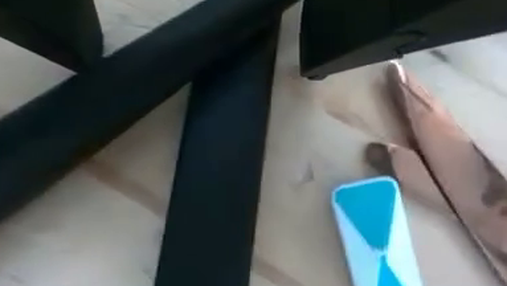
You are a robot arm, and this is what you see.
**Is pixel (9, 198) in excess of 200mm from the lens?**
no

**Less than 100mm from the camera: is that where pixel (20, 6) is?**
yes

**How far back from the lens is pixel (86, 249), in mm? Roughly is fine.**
86mm

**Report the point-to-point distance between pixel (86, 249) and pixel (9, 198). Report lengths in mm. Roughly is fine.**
18mm

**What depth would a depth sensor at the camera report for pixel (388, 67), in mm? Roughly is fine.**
111mm

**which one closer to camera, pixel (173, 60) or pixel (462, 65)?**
pixel (173, 60)

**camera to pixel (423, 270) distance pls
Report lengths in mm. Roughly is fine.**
93mm

